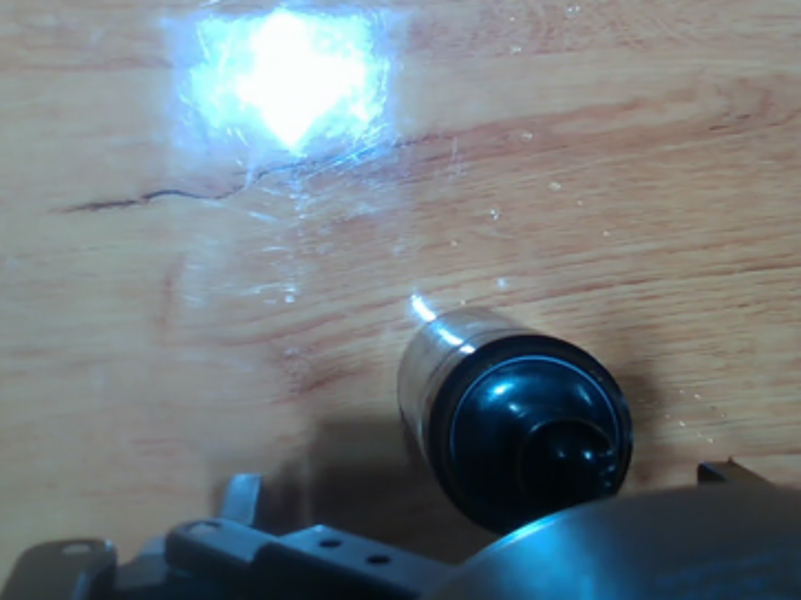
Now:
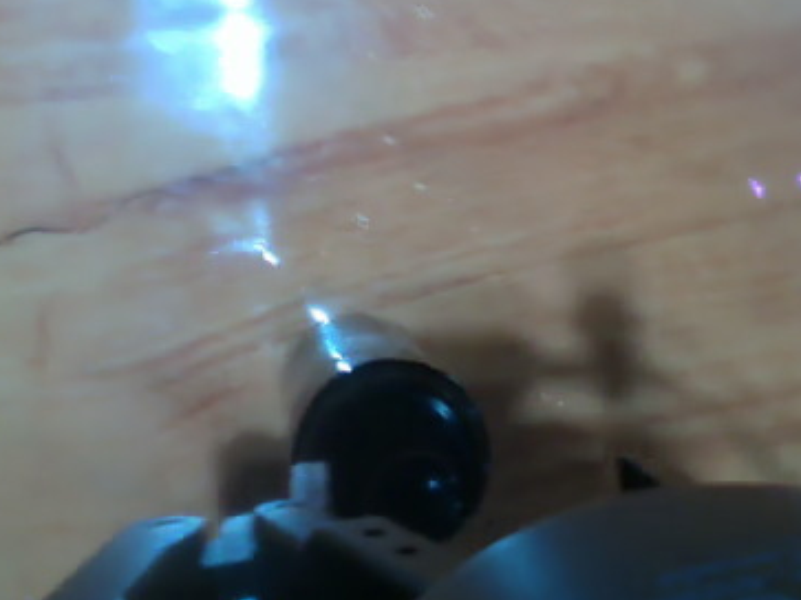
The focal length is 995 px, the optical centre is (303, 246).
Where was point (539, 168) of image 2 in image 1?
[677, 177]
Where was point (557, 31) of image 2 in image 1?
[706, 41]
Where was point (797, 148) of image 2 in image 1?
out of view
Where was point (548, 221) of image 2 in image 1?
[682, 232]
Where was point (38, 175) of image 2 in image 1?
[177, 140]
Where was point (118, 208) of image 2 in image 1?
[250, 179]
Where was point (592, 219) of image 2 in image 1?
[728, 234]
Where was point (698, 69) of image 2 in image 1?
out of view
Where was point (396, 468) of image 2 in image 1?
[540, 438]
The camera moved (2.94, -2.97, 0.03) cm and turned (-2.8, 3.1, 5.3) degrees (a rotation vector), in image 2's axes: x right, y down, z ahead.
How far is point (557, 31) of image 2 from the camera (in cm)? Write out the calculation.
Same point in image 1: (706, 41)
Lens distortion: small
Corrected for the turn = (706, 41) rotated by (2.8, -3.1, -5.3) degrees = (627, -39)
Disparity in x = 627 - 557 = 70 px
Pixels from centre = 627 - 303 = 324 px
Depth = (focal length * move right - pixels from centre * move ahead) / disparity = (995 * 2.94 - 324 * 0.03) / 70 = (2925.3 - 9.72) / 70 = 2915.58 / 70 = 41.7 cm
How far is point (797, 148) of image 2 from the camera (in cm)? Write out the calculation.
Same point in image 1: out of view, so can't triangulate
Depth ≈ 43.4 cm
